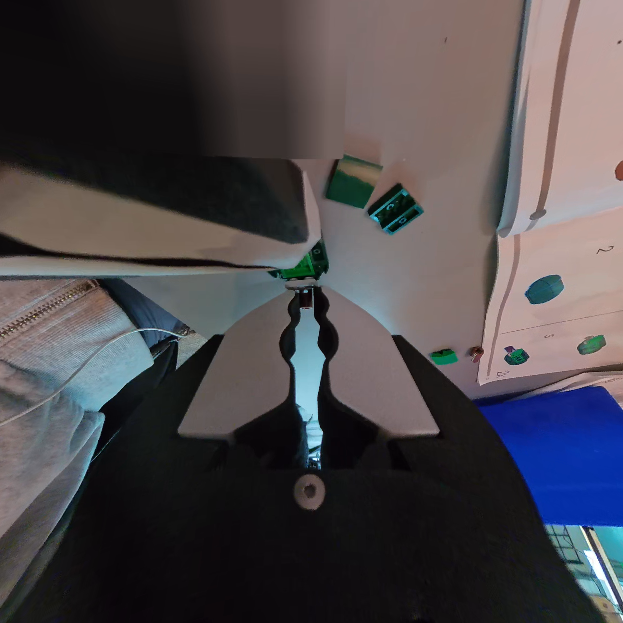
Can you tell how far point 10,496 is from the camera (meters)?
0.159 m
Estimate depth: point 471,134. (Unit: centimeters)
8.7 cm
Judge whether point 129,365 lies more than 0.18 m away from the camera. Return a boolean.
true
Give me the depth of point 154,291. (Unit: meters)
0.153 m
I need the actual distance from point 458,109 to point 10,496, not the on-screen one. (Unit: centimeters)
29.8 cm
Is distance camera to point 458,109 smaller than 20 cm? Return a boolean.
true
